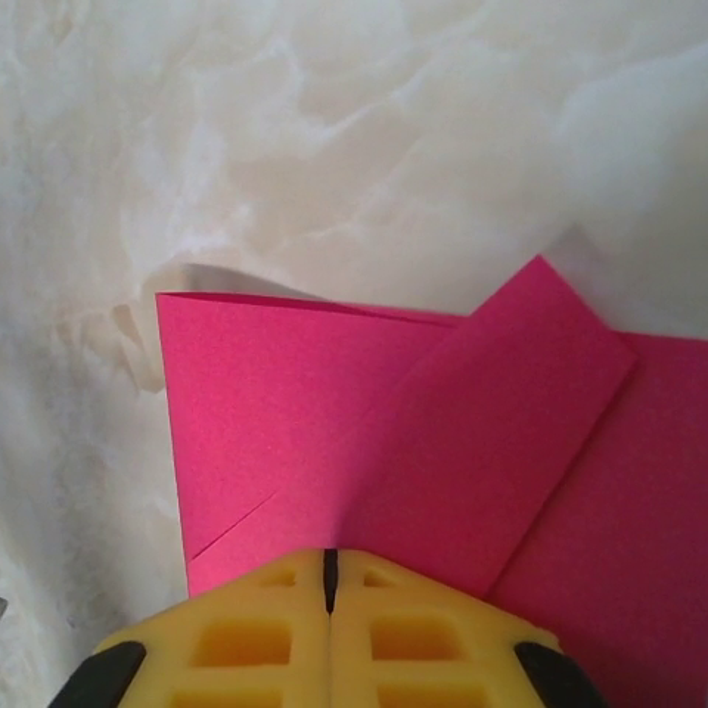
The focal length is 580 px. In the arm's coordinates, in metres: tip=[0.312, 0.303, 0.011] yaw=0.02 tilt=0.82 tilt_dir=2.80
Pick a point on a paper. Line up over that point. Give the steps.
Paper: at (413, 438)
Where the gripper would land: (345, 573)
Offset right in the picture ≈ 0.014 m
Offset up in the picture ≈ 0.026 m
Picture right, in the arm's axes = (cos(yaw), sin(yaw)) = (cos(0.02), sin(0.02)) = (1.000, 0.020)
Picture up, in the arm's axes = (-sin(yaw), cos(yaw)) = (-0.020, 1.000)
Move = offset right · picture right + offset up · picture up = 0.014 · (1.000, 0.020) + 0.026 · (-0.020, 1.000) = (0.013, 0.026) m
Target = tip + move = (0.312, 0.303) + (0.013, 0.026) = (0.325, 0.329) m
Distance to move = √(0.013² + 0.026²) = 0.029 m
Lined up to begin with (within 0.02 m)? 0.029 ≥ 0.02, so no
